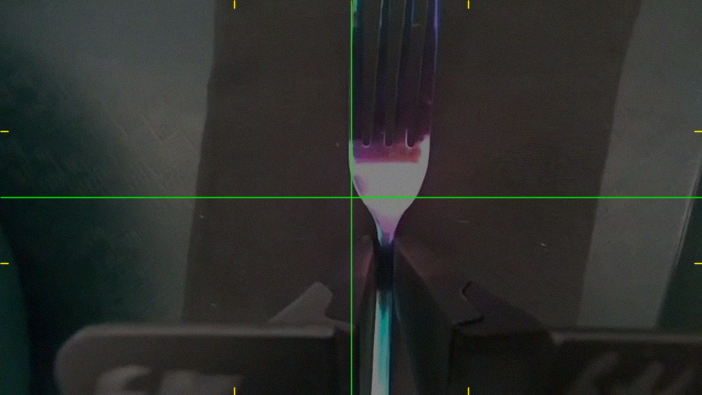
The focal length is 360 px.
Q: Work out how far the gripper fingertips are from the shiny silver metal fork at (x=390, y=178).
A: It's 25 millimetres.
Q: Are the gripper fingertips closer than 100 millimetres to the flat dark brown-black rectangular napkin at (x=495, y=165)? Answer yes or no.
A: Yes
